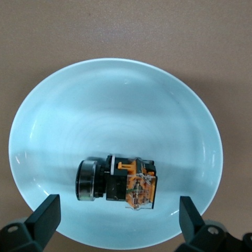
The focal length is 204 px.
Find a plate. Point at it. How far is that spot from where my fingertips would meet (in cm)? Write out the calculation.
Where the fingertips would meet: at (121, 200), depth ≈ 16.4 cm
Plate: at (113, 100), depth ≈ 17.5 cm
Ahead = object depth − fingertip depth = 17.5 − 16.4 = 1.1 cm
Right of the fingertips ≈ -0.8 cm
Down from the fingertips ≈ -8.3 cm
Straight-line distance = √(ahead² + right² + down²) = √(1.1² + (-0.8)² + (-8.3)²) = 8.4 cm
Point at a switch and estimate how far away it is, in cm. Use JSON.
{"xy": [119, 180], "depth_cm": 16.5}
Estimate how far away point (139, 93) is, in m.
0.172
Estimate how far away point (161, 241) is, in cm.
19.7
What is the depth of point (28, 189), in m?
0.189
